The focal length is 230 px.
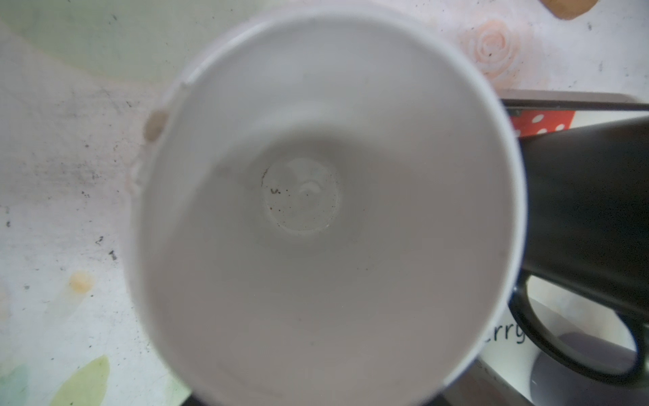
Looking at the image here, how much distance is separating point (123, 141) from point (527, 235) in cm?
22.7

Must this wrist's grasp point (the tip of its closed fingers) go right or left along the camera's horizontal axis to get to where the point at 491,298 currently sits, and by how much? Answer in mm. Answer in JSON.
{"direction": "right", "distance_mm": 41}

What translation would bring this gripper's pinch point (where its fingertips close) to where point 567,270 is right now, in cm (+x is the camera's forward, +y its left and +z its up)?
(0.8, -11.3, 2.0)

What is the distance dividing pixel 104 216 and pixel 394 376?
16.9 cm

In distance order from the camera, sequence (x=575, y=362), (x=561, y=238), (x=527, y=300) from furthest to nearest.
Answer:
(x=527, y=300)
(x=575, y=362)
(x=561, y=238)

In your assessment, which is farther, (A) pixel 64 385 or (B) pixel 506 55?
(B) pixel 506 55

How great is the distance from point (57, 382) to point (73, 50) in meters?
0.18

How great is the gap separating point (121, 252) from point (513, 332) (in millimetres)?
287

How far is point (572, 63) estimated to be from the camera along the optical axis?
0.17 metres

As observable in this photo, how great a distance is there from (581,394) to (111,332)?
0.32 meters

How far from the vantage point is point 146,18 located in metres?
0.13

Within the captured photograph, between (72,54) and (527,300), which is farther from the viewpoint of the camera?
(527,300)

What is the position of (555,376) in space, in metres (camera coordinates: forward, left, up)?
(0.174, -0.183, -0.129)

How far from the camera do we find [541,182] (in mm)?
109

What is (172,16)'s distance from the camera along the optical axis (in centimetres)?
13.4

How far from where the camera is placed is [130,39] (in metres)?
0.13

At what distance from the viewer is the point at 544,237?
10.7 centimetres

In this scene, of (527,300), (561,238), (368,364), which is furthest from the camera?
(527,300)

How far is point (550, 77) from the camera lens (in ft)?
0.57

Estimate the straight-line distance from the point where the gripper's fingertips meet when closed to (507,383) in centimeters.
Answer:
15.5

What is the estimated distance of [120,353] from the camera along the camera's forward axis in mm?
142

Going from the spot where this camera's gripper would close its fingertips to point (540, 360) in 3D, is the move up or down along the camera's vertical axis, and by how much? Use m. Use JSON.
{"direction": "down", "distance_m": 0.073}

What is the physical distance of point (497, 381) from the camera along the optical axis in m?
0.15

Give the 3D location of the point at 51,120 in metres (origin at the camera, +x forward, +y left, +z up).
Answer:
(0.129, 0.151, 0.040)

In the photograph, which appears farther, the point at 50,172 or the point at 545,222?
the point at 50,172

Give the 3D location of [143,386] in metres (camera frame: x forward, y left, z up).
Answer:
(0.146, 0.110, -0.114)
